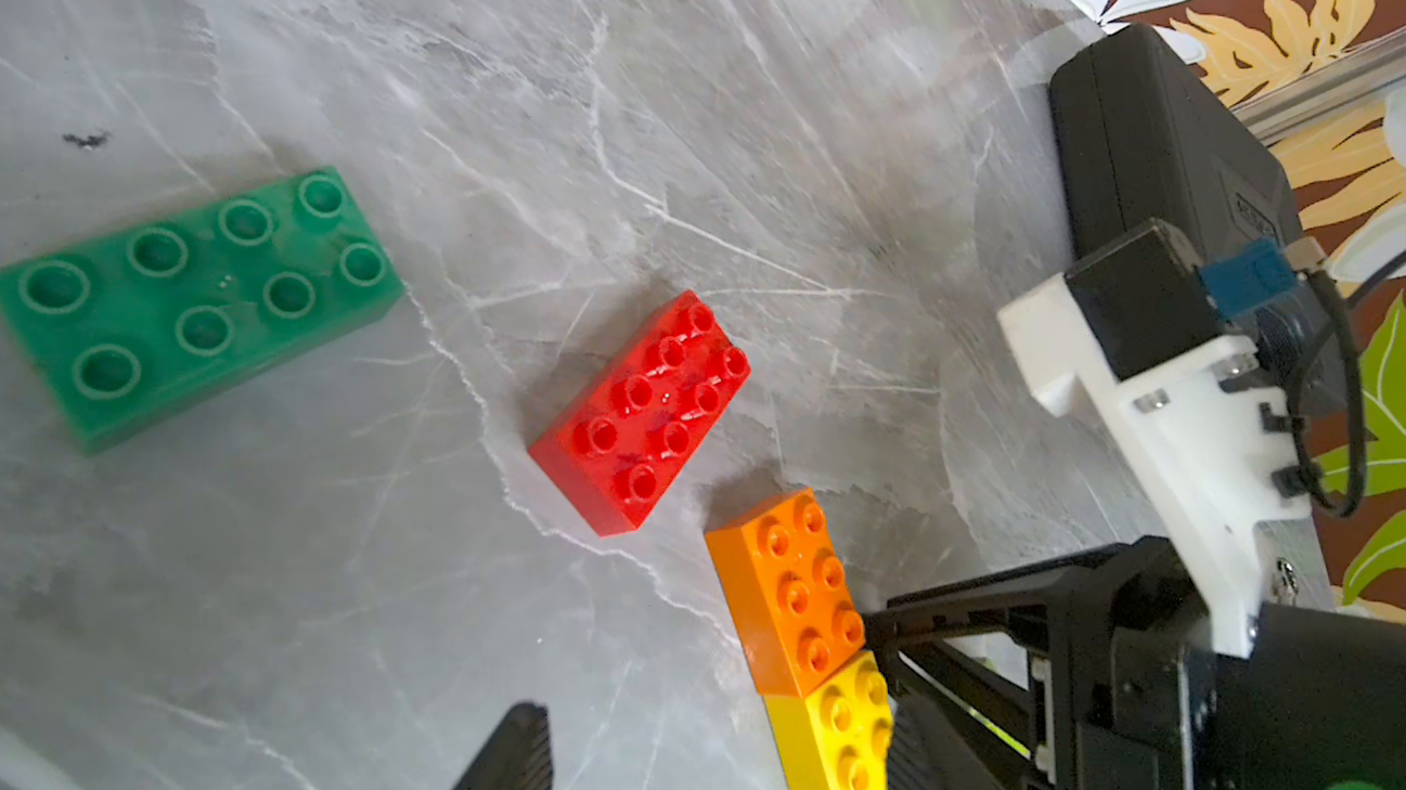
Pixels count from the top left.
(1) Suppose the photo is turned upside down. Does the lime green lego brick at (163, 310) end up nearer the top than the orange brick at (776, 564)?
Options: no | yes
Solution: no
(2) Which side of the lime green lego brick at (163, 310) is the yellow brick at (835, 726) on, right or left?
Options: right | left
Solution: right
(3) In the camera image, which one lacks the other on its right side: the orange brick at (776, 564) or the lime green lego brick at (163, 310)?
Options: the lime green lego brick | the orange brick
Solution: the orange brick
